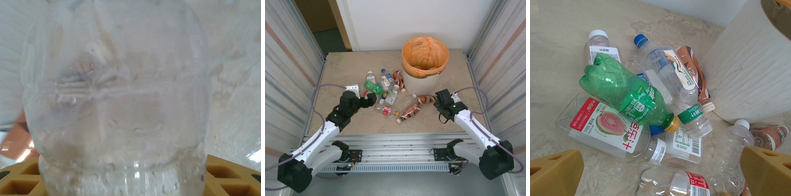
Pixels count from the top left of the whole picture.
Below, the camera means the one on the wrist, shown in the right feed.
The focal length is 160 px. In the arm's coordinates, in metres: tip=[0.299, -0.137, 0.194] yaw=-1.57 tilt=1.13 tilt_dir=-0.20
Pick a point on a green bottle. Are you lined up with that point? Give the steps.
Green bottle: at (627, 98)
Spot straight below the gripper: (610, 188)
Offset right in the picture ≈ -0.010 m, after correcting for the viewing angle (in raw pixels, the point is right of the landing spot)
Offset up in the picture ≈ 0.096 m
Picture right, in the arm's axes = (cos(yaw), sin(yaw)) = (cos(-1.57), sin(-1.57)) = (0.001, -1.000)
Picture up, in the arm's axes = (-sin(yaw), cos(yaw)) = (1.000, 0.001)
Move = offset right * picture right + offset up * picture up = -0.010 * (0.001, -1.000) + 0.096 * (1.000, 0.001) = (0.096, 0.010) m
New position = tip + move = (0.299, -0.137) + (0.096, 0.010) = (0.395, -0.127) m
Distance to move = sqrt(0.096^2 + 0.010^2) = 0.097 m
Lined up (within 0.02 m)? 0.097 >= 0.02, so no
